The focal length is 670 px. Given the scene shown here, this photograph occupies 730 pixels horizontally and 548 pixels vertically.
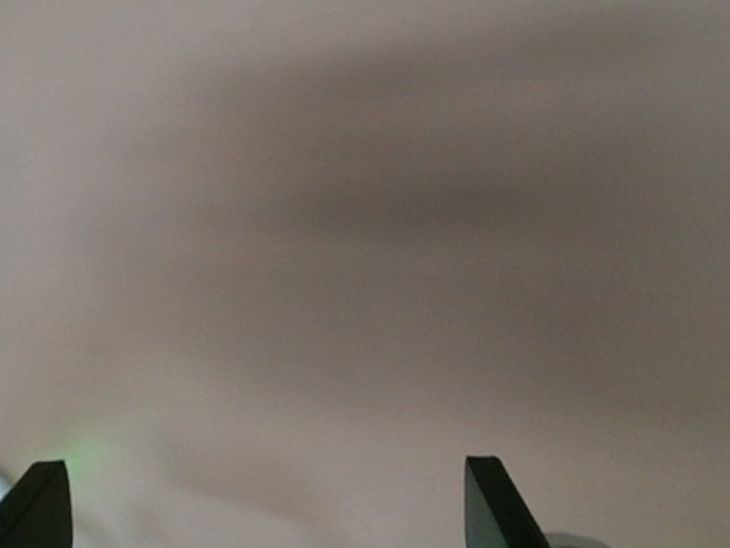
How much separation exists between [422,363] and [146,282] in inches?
10.47

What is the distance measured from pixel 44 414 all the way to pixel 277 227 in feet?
1.536

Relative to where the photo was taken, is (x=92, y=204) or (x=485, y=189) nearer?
(x=485, y=189)

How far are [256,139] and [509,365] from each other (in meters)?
0.244

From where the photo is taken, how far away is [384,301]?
1.662 feet

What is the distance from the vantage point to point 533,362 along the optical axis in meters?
0.484

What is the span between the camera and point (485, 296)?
474 mm

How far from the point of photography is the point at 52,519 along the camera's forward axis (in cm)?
13.9

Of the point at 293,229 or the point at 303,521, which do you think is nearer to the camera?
the point at 293,229

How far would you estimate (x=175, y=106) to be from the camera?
1.617 ft

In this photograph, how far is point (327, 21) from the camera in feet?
1.351

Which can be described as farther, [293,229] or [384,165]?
[293,229]

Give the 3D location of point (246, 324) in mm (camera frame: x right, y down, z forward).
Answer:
(-103, 43, 576)

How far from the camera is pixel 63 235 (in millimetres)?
627

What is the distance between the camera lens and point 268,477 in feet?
2.150

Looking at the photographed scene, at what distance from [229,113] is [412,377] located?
9.65 inches

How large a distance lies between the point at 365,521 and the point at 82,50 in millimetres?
473

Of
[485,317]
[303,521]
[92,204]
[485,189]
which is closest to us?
[485,189]

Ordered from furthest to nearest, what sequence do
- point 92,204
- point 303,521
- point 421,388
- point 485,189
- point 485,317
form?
point 303,521, point 92,204, point 421,388, point 485,317, point 485,189

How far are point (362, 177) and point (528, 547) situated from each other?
361 millimetres

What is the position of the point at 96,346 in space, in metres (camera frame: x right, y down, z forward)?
(-0.281, 0.076, 0.685)

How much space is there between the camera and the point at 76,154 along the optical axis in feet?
1.853

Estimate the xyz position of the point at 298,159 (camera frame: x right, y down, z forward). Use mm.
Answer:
(-48, -82, 473)
